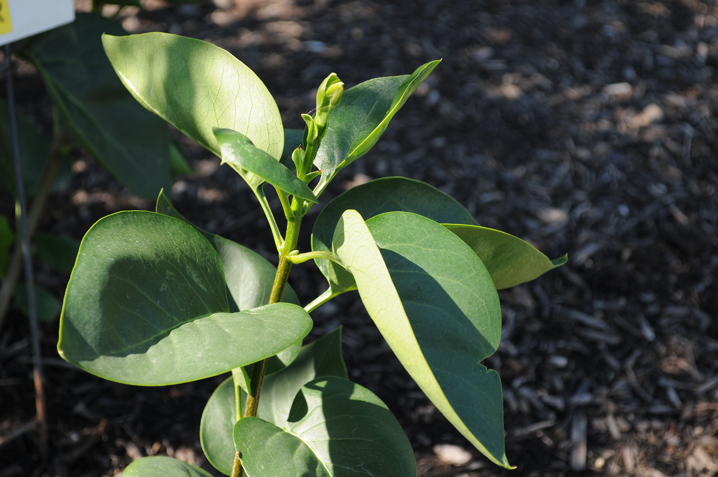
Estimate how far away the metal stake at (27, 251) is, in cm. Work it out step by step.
Endpoints: (8, 46), (45, 461)
True span ≈ 20.5 cm
Span in the image = √((45 - 8)² + (461 - 46)²) = 417 px
Focal length ≈ 1600 px
Depth = focal length × true span / span in the image = 1600 × 20.5 / 417 = 78.7 cm
